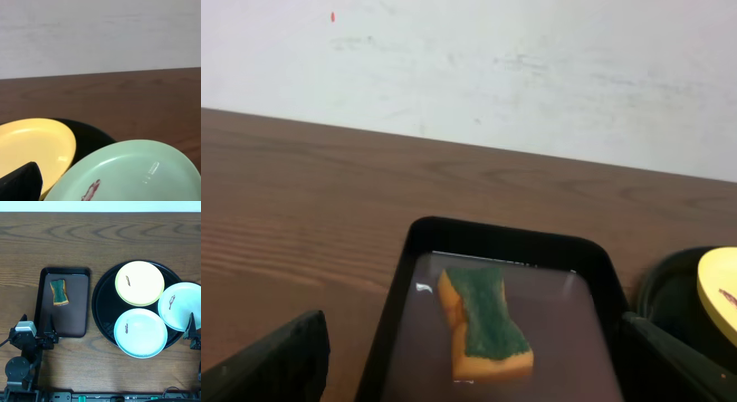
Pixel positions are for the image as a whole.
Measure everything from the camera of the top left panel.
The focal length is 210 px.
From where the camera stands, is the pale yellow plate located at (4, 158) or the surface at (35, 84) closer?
the pale yellow plate located at (4, 158)

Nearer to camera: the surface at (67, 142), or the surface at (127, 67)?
The surface at (67, 142) sits closer.

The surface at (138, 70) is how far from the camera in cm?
61.3 cm.

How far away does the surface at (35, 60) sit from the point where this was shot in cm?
The surface at (35, 60) sits about 61.3 cm away.

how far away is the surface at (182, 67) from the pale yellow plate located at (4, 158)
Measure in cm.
Approximately 49.5 cm.

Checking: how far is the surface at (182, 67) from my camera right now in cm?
60.3 cm.

